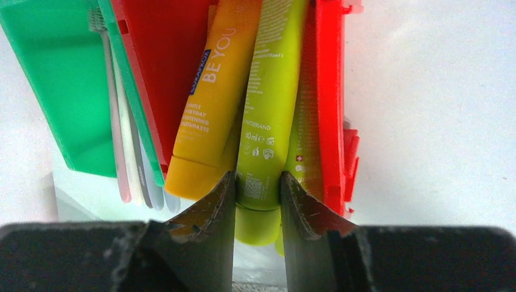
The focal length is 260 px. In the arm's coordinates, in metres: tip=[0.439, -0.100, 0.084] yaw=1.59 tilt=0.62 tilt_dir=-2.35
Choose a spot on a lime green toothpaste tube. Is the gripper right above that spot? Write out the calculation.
Lime green toothpaste tube: pixel (271, 95)
Going straight down, the gripper lands at: (300, 132)
Offset right in the picture: about 0.005 m, ignoring height (the point only appears left of the landing spot because of the viewpoint)
Offset up in the picture: about 0.047 m
Picture right, in the arm's axes = (cos(yaw), sin(yaw)) = (cos(1.59), sin(1.59)) = (-0.019, 1.000)
Picture up, in the arm's axes = (-sin(yaw), cos(yaw)) = (-1.000, -0.019)
Move = offset right * picture right + offset up * picture up = 0.005 * (-0.019, 1.000) + 0.047 * (-1.000, -0.019) = (-0.047, 0.004) m
Target = tip + move = (0.439, -0.100) + (-0.047, 0.004) = (0.392, -0.096) m
Length of the move = sqrt((-0.047)^2 + 0.004^2) = 0.047 m
Lined up (within 0.02 m)? 0.047 >= 0.02, so no
